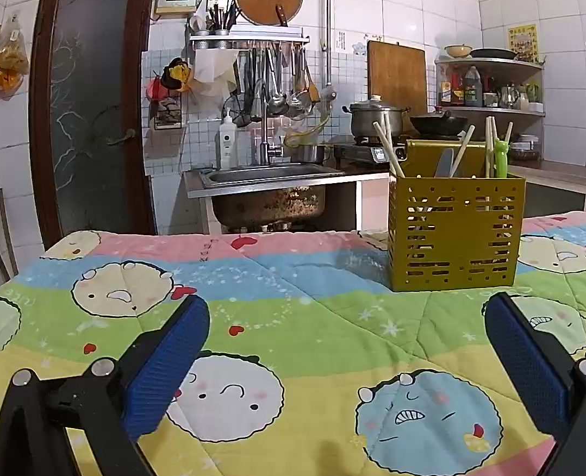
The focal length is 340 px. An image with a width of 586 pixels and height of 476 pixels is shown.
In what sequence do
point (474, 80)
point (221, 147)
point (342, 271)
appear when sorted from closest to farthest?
1. point (342, 271)
2. point (221, 147)
3. point (474, 80)

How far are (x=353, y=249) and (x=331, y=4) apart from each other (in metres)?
1.663

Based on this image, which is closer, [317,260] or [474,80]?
[317,260]

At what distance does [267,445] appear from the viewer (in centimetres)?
18.0

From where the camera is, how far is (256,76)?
4.790 ft

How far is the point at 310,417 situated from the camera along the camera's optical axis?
202mm

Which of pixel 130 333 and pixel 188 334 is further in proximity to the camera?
pixel 130 333

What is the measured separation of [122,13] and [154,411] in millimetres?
1801

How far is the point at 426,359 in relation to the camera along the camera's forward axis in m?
0.241

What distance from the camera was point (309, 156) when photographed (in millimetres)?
1618

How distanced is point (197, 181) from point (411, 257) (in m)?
1.014

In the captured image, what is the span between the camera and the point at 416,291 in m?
0.360

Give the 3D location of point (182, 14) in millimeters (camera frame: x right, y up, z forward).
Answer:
(-585, 1047, 1307)

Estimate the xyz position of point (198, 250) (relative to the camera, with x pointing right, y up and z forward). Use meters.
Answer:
(-0.143, -0.021, 0.493)

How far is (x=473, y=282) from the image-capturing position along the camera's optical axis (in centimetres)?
34.5

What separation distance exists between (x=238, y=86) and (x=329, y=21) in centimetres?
63.3

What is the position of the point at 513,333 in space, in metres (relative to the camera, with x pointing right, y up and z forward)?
(0.064, -0.031, 0.081)

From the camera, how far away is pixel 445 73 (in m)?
1.852

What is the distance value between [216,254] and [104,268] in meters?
0.169

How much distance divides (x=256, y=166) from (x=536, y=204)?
1.428 m

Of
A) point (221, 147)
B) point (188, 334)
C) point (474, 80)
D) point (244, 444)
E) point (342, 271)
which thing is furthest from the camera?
point (474, 80)

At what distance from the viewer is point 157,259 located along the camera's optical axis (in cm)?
46.0
